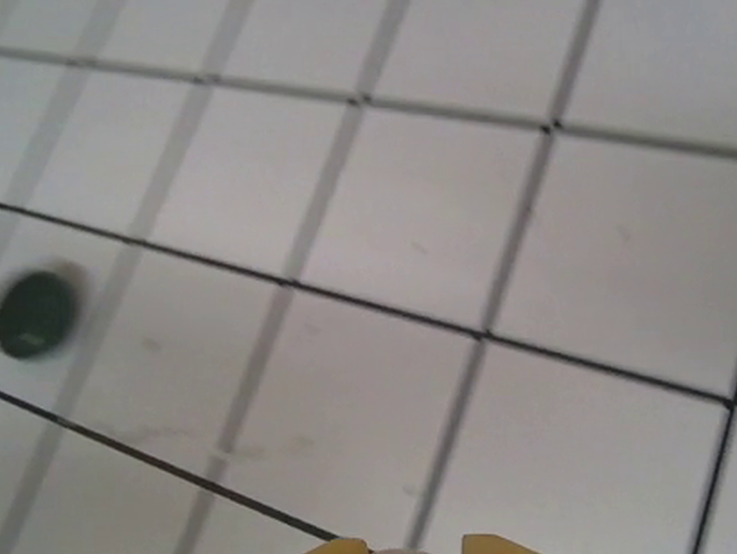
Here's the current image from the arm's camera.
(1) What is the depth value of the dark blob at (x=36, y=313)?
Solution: 14.7 in
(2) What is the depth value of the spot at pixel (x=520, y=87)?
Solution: 13.1 in
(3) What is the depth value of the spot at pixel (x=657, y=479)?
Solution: 10.0 in
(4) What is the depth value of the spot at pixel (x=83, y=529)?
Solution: 13.3 in
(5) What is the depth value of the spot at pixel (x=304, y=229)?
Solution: 13.8 in
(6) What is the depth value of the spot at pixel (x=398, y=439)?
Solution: 11.6 in
